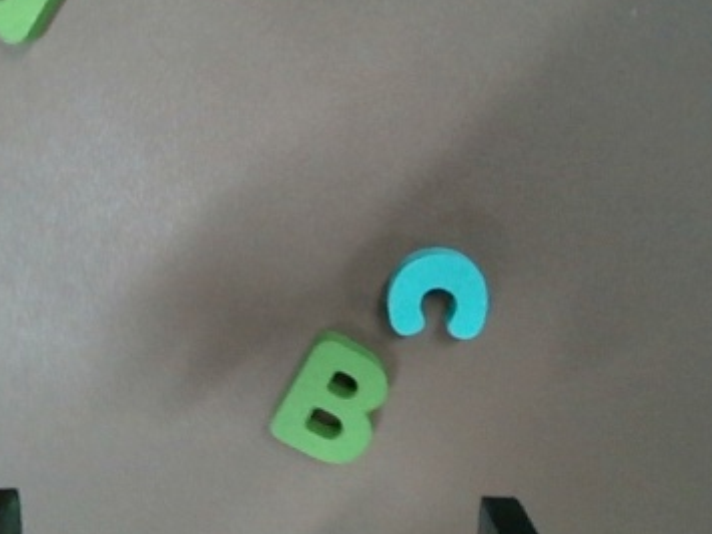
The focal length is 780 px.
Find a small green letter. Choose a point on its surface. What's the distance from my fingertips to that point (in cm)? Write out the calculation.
Where the fingertips would meet: pixel (250, 533), depth ~ 16.4 cm
Small green letter: pixel (335, 392), depth ~ 20.0 cm
Forward = object depth - fingertip depth = 20.0 - 16.4 = 3.6 cm
Right of the fingertips ~ 2.0 cm
Down from the fingertips ~ -2.3 cm
Distance = sqrt(forward**2 + right**2 + down**2) = sqrt(3.6**2 + 2.0**2 + (-2.3)**2) = 4.7 cm
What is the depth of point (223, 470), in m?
0.211
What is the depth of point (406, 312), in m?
0.194
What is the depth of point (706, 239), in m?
0.197
